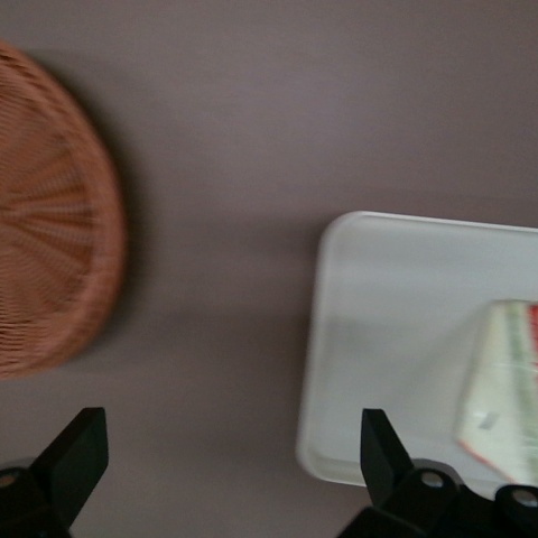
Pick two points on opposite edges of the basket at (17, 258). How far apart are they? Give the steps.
Physical size: about 26.3 cm
Edge pixels: (17, 50), (17, 376)
Size in pixels = 376 - 50 = 326 px
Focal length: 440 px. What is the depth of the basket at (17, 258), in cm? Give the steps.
Depth = focal length * physical size / size in pixels = 440 * 26.3 / 326 = 35.5 cm
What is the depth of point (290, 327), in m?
0.401
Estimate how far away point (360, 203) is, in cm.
36.4
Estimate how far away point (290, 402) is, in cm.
42.1
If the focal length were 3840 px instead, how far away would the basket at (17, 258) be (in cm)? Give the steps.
Depth = focal length * physical size / size in pixels = 3840 * 26.3 / 326 = 309.8 cm
